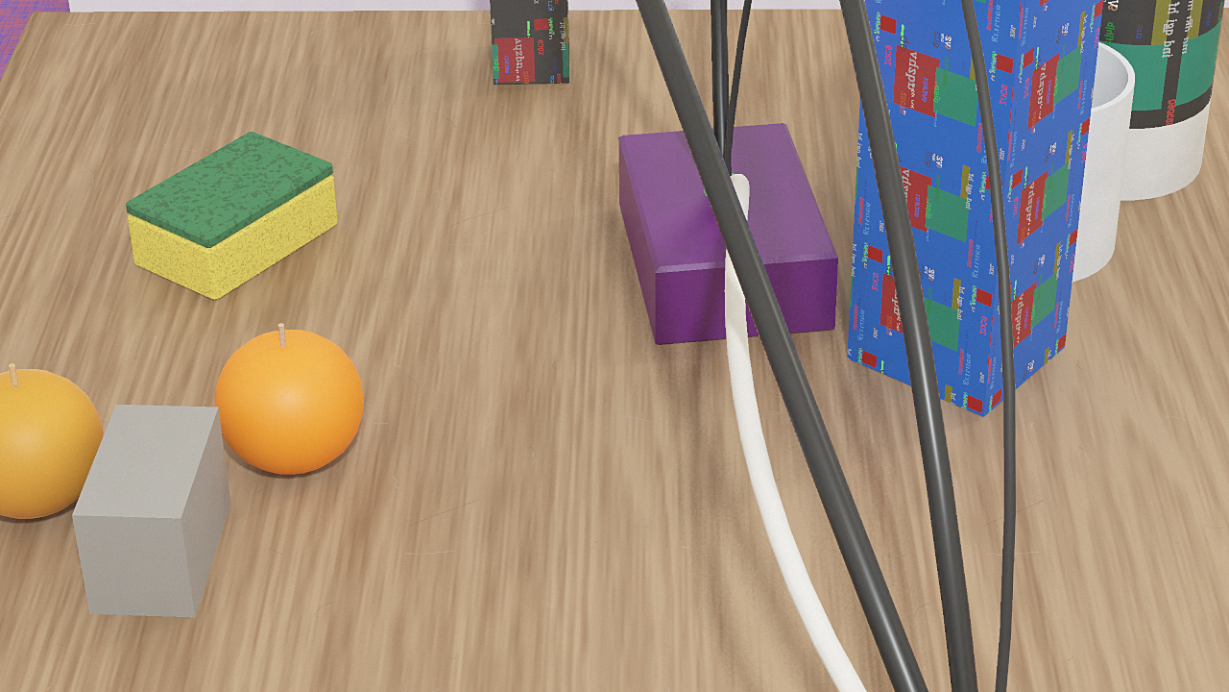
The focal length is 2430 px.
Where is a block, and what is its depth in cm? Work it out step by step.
Position in the image: (153, 510)
Endpoints: (148, 616), (154, 405)
Span in the image = √((154 − 148)² + (616 − 405)²) = 211 px
Actual span ≈ 8.6 cm
Distance from the camera = focal length × actual span / span in the image = 2430 × 8.6 / 211 = 99.0 cm
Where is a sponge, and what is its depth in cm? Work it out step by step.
Position in the image: (231, 214)
Endpoints: (142, 267), (327, 161)
Span in the image = √((327 − 142)² + (267 − 161)²) = 213 px
Actual span ≈ 10.0 cm
Distance from the camera = focal length × actual span / span in the image = 2430 × 10.0 / 213 = 114.1 cm
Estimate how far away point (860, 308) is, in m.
1.06
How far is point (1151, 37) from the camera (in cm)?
114.0
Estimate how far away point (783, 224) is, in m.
1.10
